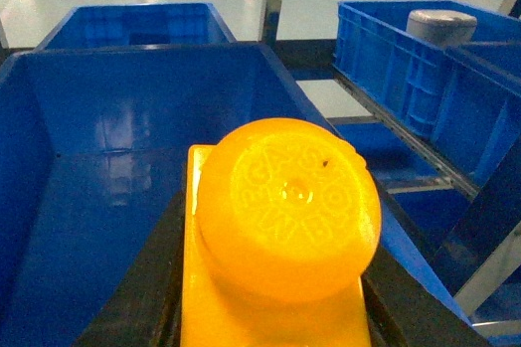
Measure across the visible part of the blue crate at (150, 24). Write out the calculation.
Real size ~ 32.9 cm
Edge pixels: (55, 28), (223, 21)
Size in the image = sqrt((223 - 55)**2 + (28 - 21)**2) = 168 px
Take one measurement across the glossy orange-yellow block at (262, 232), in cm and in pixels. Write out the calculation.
Real size ~ 3.4 cm
Edge pixels: (185, 231), (379, 236)
Size in the image = sqrt((379 - 185)**2 + (236 - 231)**2) = 194 px
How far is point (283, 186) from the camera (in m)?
0.065
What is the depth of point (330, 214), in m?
0.063
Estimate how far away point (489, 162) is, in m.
0.545
